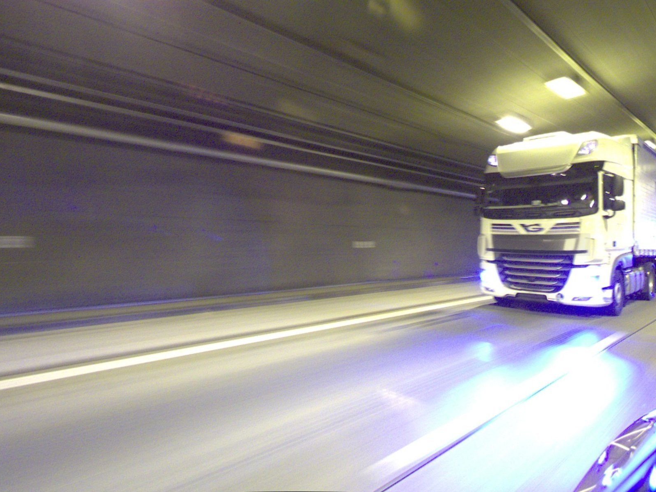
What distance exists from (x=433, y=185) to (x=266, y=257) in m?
8.34

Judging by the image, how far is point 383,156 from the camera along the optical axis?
44.7 feet

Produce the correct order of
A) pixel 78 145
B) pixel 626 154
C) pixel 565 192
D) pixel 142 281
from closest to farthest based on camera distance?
1. pixel 78 145
2. pixel 142 281
3. pixel 626 154
4. pixel 565 192

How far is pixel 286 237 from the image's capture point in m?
11.5

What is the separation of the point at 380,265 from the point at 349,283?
1718 mm

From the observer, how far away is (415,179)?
53.0 ft

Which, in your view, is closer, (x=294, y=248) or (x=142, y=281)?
(x=142, y=281)

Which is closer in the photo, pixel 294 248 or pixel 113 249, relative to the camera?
pixel 113 249

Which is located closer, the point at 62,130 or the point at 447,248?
the point at 62,130

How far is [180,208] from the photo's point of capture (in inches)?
368

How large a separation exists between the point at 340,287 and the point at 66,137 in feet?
26.1

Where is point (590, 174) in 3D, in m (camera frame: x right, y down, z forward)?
(5.34, -1.40, 8.74)

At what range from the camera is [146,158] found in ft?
28.8

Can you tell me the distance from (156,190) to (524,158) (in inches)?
327

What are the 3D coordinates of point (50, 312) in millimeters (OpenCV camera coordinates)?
(-5263, 1218, 7364)

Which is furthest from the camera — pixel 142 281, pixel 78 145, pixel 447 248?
pixel 447 248

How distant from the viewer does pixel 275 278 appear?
11.3m

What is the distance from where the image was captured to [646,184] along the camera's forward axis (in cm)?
1080

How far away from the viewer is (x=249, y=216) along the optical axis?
10727mm

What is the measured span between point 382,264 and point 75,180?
32.6 ft

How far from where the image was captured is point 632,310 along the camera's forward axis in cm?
969

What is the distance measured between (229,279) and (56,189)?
14.0 feet

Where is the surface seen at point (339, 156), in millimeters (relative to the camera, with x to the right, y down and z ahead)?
(314, -2582, 12216)
